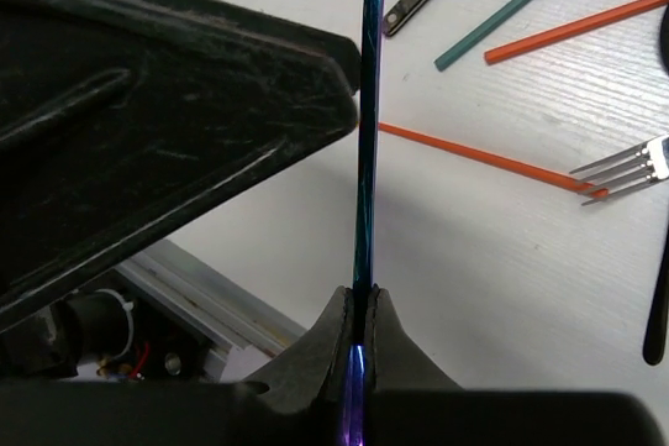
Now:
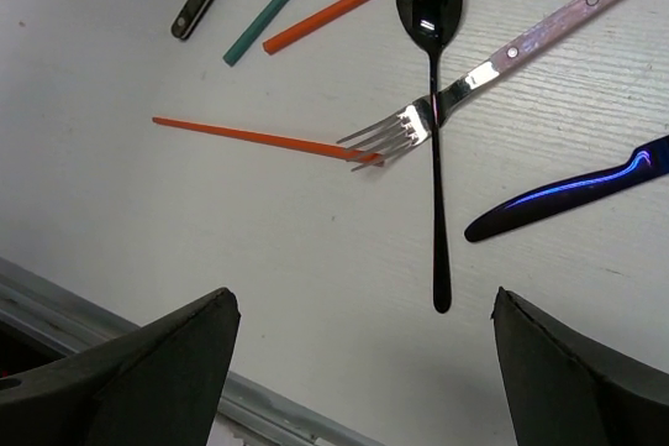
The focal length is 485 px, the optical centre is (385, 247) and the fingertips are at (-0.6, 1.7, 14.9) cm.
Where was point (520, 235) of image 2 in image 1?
out of view
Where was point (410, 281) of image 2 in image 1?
[617, 325]
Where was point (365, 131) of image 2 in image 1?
[599, 163]
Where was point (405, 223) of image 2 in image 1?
[622, 264]
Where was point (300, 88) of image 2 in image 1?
[519, 105]
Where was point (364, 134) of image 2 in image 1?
[597, 166]
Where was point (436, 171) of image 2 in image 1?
out of view
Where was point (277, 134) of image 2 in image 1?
[484, 149]
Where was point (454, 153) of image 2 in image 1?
out of view
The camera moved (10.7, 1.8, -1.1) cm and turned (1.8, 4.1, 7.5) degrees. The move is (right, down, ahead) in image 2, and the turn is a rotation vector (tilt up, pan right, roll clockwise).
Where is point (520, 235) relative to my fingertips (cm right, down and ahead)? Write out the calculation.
Same point in image 1: out of view, so can't triangulate
Depth ≈ 27.9 cm
Right of the camera = (x - centre x) * depth / focal length = (520 - 385) * 27.9 / 485 = 7.8 cm
Down from the camera = (y - centre y) * depth / focal length = (235 - 247) * 27.9 / 485 = -0.7 cm
From the fingertips = (right, down, depth) - fingertips = (7.8, -0.7, 27.9) - (-0.6, 1.7, 14.9) = (8.4, -2.4, 13.0) cm
Would the fingertips close on that exact spot? no
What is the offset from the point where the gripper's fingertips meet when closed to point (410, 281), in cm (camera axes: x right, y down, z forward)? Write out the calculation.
Same point in image 1: (617, 325)
Lens distortion: small
Corrected for the turn = (617, 325) rotated by (-1.8, -4.1, -7.5) degrees = (586, 310)
Shift in x = 586 - 410 = 176 px
Pixels from centre = 586 - 385 = 201 px
Depth = (focal length * move right - pixels from centre * move ahead) / shift = (485 * 10.7 - 201 * (-1.1)) / 176 = (5189.5 - (-221.1)) / 176 = 5410.6 / 176 = 30.7 cm
Right of the camera = (x - centre x) * depth / focal length = (410 - 385) * 30.7 / 485 = 1.6 cm
Down from the camera = (y - centre y) * depth / focal length = (281 - 247) * 30.7 / 485 = 2.2 cm
From the fingertips = (right, down, depth) - fingertips = (1.6, 2.2, 30.7) - (-0.6, 1.7, 14.9) = (2.2, 0.5, 15.8) cm
Would the fingertips close on that exact spot? no
